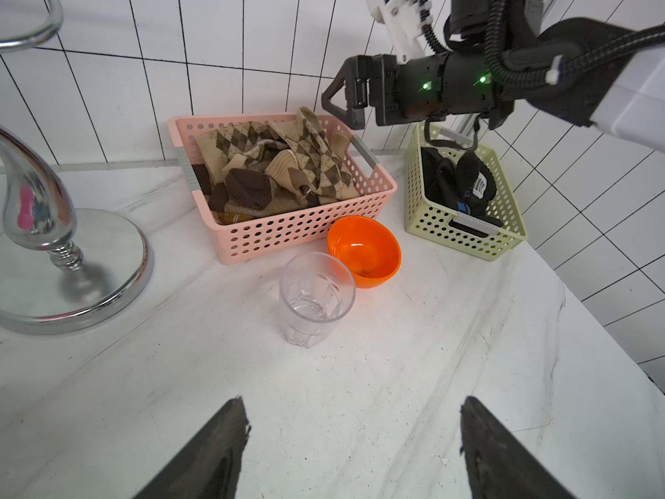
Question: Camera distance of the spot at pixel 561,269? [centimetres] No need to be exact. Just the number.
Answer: 63

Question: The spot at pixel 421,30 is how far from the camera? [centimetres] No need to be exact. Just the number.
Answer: 30

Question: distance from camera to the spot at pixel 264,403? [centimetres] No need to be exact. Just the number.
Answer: 30

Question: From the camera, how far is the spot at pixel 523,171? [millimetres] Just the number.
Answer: 670

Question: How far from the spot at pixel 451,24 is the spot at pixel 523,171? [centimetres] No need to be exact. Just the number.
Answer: 55

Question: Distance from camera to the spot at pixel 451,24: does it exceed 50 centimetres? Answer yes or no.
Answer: No

